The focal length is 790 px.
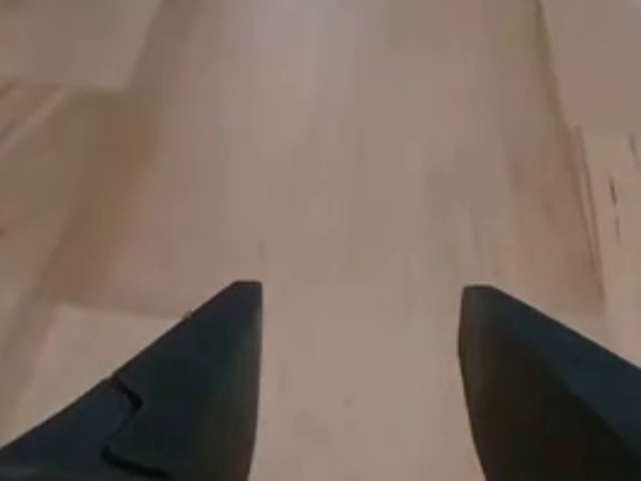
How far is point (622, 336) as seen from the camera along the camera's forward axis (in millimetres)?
199

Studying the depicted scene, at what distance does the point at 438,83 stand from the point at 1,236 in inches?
5.63

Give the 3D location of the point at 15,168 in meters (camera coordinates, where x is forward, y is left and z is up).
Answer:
(0.213, 0.083, 0.020)

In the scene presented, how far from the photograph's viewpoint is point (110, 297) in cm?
18.9

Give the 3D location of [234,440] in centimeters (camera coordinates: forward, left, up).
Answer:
(8.3, 0.9, -2.1)

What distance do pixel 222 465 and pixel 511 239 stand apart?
0.154 metres

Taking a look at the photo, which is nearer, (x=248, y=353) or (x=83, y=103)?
(x=248, y=353)

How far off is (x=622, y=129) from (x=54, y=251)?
0.177 m

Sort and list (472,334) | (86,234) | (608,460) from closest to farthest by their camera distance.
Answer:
(608,460) < (472,334) < (86,234)

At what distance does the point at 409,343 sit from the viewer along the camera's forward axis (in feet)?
0.626

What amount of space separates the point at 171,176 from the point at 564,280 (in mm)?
109

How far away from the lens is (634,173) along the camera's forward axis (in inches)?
9.42

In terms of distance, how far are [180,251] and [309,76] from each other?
0.272 ft

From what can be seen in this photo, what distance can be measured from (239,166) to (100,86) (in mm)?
54

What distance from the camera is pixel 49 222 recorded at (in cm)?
20.2

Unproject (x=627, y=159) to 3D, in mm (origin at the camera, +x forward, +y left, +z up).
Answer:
(243, -94, 25)

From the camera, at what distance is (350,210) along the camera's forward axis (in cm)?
21.6

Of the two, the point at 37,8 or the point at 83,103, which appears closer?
the point at 83,103

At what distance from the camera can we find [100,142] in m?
0.223

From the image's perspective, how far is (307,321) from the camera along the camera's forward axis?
19.2 cm

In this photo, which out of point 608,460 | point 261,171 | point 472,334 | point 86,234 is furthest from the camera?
point 261,171

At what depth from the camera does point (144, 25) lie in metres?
0.262
